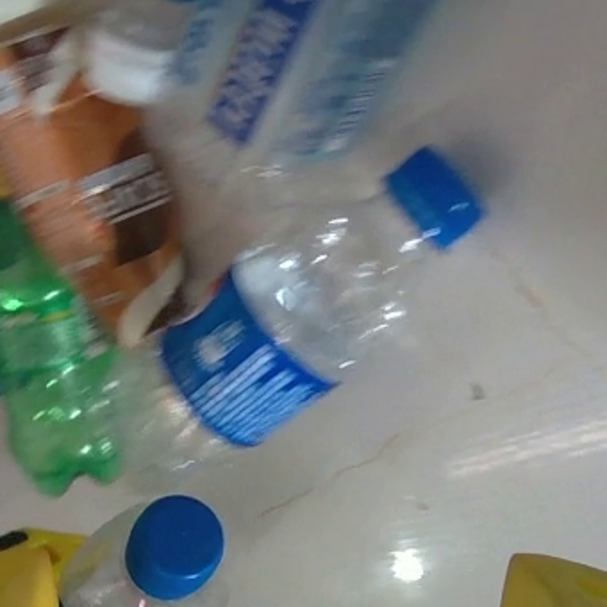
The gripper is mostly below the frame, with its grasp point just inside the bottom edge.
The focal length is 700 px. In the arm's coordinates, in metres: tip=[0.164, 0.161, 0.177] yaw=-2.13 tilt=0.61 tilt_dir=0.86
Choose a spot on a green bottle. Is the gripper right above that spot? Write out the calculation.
Green bottle: at (41, 363)
Going straight down, the gripper lands at: (577, 283)
Offset right in the picture ≈ -0.203 m
Offset up in the picture ≈ -0.060 m
Picture right, in the arm's axes = (cos(yaw), sin(yaw)) = (cos(-2.13), sin(-2.13)) = (-0.531, -0.848)
Picture up, in the arm's axes = (-sin(yaw), cos(yaw)) = (0.848, -0.531)
Move = offset right × picture right + offset up × picture up = -0.203 × (-0.531, -0.848) + (-0.060) × (0.848, -0.531) = (0.057, 0.204) m
Target = tip + move = (0.164, 0.161) + (0.057, 0.204) = (0.221, 0.365) m
Distance to move = √(0.057² + 0.204²) = 0.212 m
Lined up (within 0.02 m)? 0.212 ≥ 0.02, so no
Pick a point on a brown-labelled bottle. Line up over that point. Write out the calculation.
Brown-labelled bottle: at (86, 175)
Going straight down, the gripper lands at: (577, 283)
Offset right in the picture ≈ -0.170 m
Offset up in the picture ≈ 0.025 m
Picture right, in the arm's axes = (cos(yaw), sin(yaw)) = (cos(-2.13), sin(-2.13)) = (-0.531, -0.848)
Picture up, in the arm's axes = (-sin(yaw), cos(yaw)) = (0.848, -0.531)
Move = offset right × picture right + offset up × picture up = -0.170 × (-0.531, -0.848) + 0.025 × (0.848, -0.531) = (0.111, 0.131) m
Target = tip + move = (0.164, 0.161) + (0.111, 0.131) = (0.275, 0.292) m
Distance to move = √(0.111² + 0.131²) = 0.172 m
Lined up already (within 0.02 m)? 0.172 ≥ 0.02, so no
